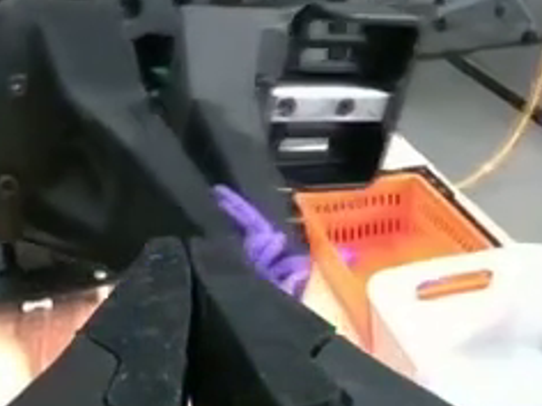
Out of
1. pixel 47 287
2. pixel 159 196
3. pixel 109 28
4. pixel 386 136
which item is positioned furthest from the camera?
pixel 47 287

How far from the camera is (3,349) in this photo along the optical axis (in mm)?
564

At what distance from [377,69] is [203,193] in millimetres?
106

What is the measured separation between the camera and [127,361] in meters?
0.07

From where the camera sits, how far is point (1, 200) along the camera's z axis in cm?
16.5

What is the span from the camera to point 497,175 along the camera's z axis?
2472 mm

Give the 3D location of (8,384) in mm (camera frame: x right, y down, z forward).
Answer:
(-194, 135, 534)

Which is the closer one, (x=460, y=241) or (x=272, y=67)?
(x=272, y=67)

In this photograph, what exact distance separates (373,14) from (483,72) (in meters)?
3.10

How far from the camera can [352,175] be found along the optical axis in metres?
0.24

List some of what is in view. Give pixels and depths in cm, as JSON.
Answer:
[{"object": "grey tray", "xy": [510, 331], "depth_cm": 56.8}]

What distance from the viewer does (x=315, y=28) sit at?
8.39 inches

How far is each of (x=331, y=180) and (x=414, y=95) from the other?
9.309 ft

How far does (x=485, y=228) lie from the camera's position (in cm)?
67.5

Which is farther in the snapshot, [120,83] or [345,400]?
[120,83]

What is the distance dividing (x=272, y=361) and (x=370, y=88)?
0.17m

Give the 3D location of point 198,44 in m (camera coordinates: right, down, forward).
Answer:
(-0.017, -0.038, 0.175)

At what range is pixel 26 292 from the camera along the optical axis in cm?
60.7
